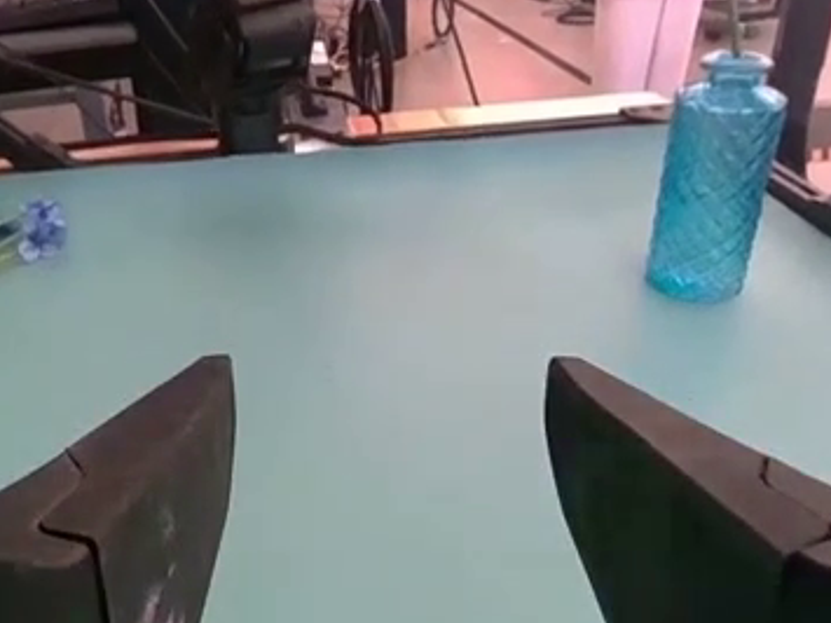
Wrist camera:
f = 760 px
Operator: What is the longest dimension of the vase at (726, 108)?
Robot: I make the vase at (726, 108) about 134 millimeters.
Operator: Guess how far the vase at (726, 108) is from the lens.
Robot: Estimated at 387 millimeters.
